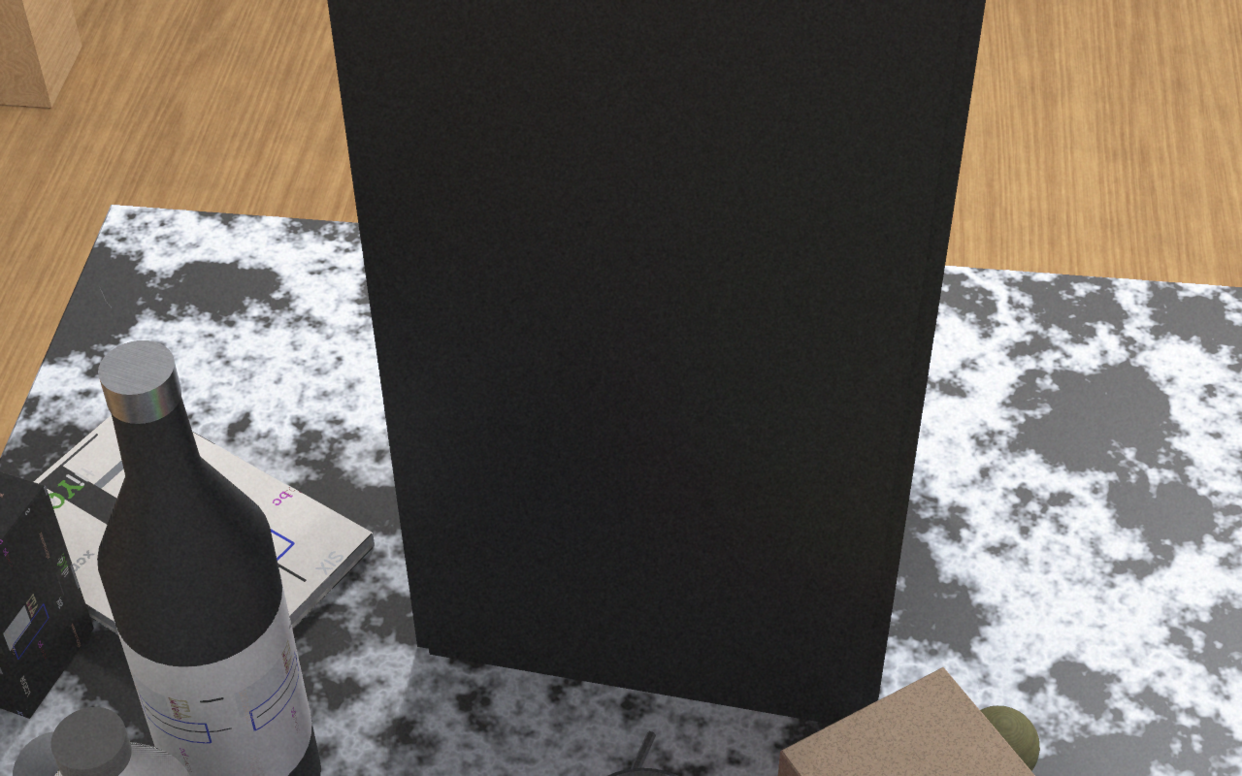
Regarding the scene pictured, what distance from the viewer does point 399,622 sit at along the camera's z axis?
1.073 meters

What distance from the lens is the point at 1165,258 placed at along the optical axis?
2.400m

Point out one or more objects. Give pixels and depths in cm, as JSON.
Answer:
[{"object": "bottle", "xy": [197, 590], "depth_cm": 84.3}]

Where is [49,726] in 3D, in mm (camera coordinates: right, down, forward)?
(-297, 176, 1029)

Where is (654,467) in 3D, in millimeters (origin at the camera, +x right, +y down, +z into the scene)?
(15, 36, 908)

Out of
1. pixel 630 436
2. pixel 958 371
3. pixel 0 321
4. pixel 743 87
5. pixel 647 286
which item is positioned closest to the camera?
pixel 743 87

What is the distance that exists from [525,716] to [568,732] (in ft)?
0.081

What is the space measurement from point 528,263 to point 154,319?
0.475 meters

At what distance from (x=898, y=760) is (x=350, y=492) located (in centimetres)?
37.4

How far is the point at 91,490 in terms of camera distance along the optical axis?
1122mm

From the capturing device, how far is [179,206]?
2479 millimetres

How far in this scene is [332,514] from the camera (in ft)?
3.638

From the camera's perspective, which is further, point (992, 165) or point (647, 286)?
point (992, 165)

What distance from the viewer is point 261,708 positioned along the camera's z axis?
35.95 inches

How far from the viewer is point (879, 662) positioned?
3.234 feet

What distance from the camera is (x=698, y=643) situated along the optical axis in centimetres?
100.0

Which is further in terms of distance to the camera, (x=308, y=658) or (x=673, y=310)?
(x=308, y=658)

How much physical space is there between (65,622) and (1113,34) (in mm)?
2019
